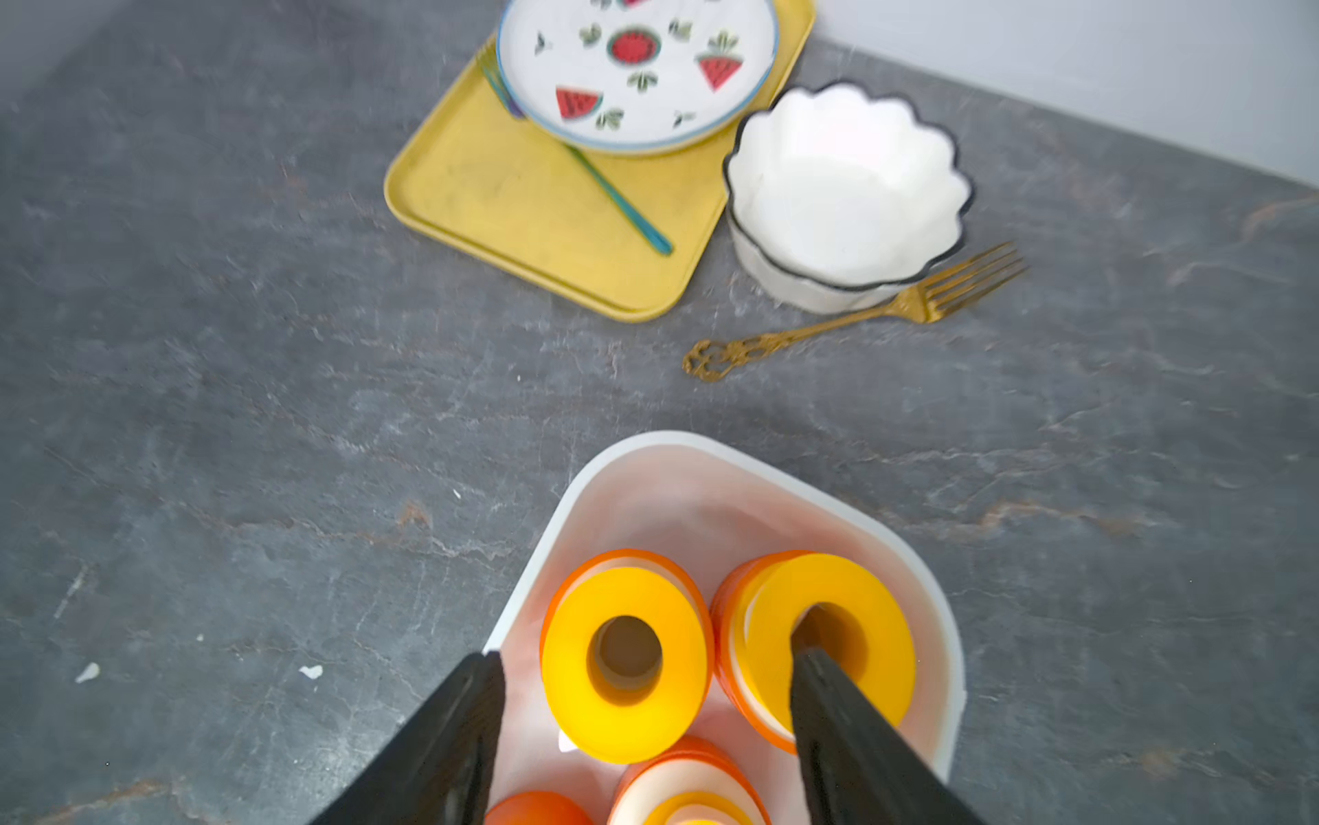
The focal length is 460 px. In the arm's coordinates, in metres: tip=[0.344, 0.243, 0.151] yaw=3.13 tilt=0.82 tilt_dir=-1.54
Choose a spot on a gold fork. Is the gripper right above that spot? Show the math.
Gold fork: at (856, 322)
Going straight down, the gripper lands at: (658, 639)
Gap right in the image ≈ 0.121 m
Gap up in the image ≈ 0.161 m
Image right, in the arm's axes = (cos(yaw), sin(yaw)) = (cos(3.13), sin(3.13)) = (-1.000, 0.012)
Image up, in the arm's axes = (-sin(yaw), cos(yaw)) = (-0.012, -1.000)
Move = gap right · image right + gap up · image up = 0.121 · (-1.000, 0.012) + 0.161 · (-0.012, -1.000) = (-0.123, -0.160) m
Goal = tip + move = (0.344, 0.243) + (-0.123, -0.160) = (0.221, 0.083) m
Distance to move = √((-0.123)² + (-0.160)²) = 0.202 m
Lined up (within 0.02 m)? 0.202 ≥ 0.02, so no
